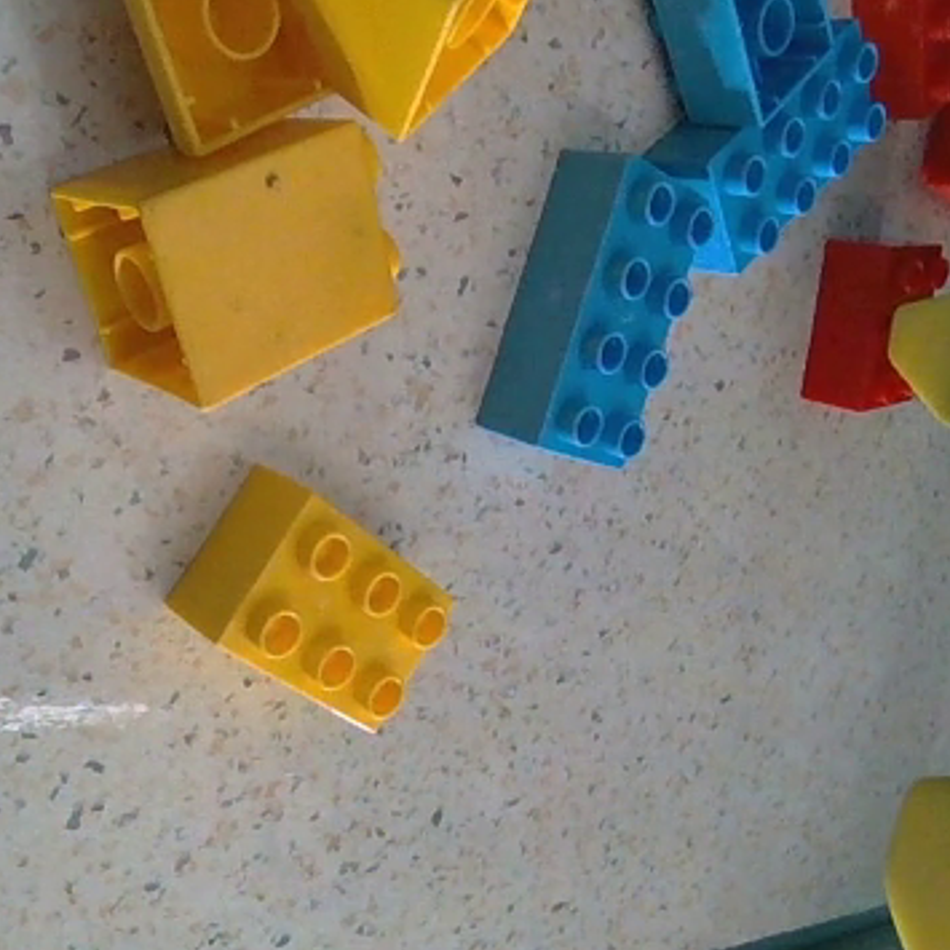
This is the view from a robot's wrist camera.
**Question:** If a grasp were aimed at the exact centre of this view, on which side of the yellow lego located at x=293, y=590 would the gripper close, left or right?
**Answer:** right

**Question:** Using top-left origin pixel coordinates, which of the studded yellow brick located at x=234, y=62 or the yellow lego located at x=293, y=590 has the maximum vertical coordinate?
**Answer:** the yellow lego

